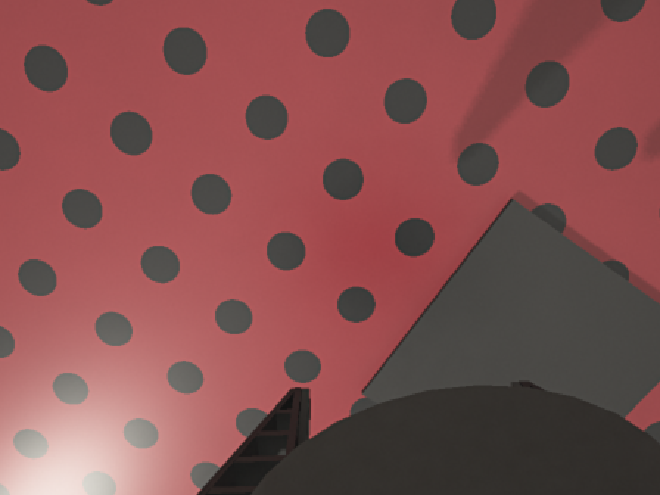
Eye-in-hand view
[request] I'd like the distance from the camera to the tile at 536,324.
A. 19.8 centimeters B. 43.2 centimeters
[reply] A
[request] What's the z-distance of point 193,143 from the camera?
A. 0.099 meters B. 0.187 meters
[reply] B
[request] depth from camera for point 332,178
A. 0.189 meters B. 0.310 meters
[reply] A
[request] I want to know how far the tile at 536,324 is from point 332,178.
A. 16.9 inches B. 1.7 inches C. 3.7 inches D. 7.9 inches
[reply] C
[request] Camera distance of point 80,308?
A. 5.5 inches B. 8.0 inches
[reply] B
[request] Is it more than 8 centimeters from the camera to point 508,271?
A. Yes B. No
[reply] A
